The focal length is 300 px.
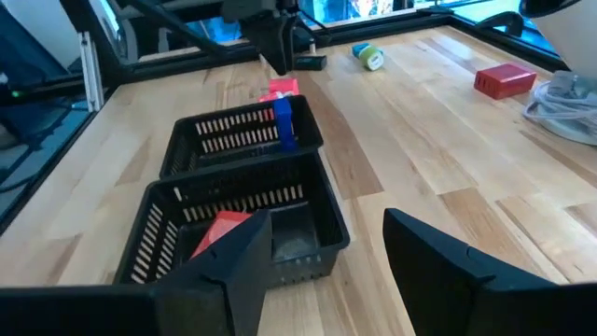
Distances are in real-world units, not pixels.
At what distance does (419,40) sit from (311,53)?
0.22m

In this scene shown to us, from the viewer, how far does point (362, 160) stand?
0.34 metres

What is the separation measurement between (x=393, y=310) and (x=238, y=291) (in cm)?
17.7

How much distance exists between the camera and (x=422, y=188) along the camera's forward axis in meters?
0.29

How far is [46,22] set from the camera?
2.63 m

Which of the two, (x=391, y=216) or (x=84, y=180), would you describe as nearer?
(x=391, y=216)

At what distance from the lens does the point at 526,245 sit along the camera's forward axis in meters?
0.23

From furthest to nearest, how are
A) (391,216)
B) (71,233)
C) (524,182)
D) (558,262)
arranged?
(71,233) → (524,182) → (558,262) → (391,216)

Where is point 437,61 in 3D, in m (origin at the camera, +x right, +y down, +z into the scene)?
(0.228, -0.183, 0.515)

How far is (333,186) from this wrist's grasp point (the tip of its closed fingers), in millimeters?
205

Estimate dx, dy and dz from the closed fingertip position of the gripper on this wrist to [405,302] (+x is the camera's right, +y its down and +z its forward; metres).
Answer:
(0.019, 0.021, -0.020)

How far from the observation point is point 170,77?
613mm

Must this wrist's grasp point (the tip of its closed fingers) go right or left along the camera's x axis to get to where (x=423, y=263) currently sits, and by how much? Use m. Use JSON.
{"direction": "right", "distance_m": 0.020}

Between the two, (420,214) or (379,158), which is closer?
(420,214)

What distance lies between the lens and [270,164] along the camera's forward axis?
27.2 centimetres

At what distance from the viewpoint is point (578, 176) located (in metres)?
0.28

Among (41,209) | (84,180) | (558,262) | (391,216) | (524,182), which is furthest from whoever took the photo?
(84,180)

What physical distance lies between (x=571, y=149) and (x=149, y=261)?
1.347 feet

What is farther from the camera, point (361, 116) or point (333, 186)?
point (361, 116)

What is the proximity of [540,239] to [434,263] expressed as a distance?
227 millimetres

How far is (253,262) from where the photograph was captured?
0.08 meters

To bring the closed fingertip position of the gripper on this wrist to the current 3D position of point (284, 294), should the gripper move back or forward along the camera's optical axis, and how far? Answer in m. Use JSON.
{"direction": "forward", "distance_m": 0.120}

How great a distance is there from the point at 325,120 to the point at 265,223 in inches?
13.13

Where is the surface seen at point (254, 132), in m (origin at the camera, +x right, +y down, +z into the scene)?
(-0.062, -0.044, 0.372)

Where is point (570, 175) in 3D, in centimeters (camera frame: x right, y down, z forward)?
(25.0, 0.7, 28.2)

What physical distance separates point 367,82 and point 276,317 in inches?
15.14

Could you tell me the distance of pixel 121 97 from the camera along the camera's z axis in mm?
564
